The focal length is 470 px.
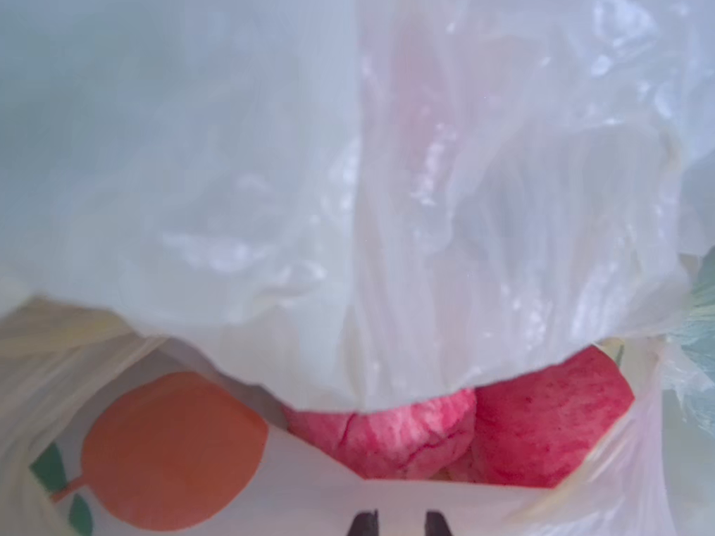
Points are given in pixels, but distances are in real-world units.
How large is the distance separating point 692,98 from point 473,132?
51mm

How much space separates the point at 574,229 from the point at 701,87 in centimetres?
4.1

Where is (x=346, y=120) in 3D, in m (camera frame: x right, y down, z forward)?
(-0.001, -0.017, 0.058)

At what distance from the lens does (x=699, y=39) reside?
8.2 cm

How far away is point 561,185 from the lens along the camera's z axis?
74 millimetres

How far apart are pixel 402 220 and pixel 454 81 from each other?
0.020 metres

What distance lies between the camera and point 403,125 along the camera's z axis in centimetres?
6.2

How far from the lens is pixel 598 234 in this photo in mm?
79

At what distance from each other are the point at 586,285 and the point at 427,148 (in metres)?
0.039

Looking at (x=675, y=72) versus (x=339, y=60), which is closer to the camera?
(x=339, y=60)

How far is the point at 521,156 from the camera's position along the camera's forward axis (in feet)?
0.234

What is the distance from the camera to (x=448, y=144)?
66mm

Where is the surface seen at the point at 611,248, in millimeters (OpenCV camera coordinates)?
(46, -3, 81)

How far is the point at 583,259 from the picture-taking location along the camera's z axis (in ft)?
0.258

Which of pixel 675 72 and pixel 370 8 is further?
pixel 675 72

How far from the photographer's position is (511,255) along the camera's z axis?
74 mm
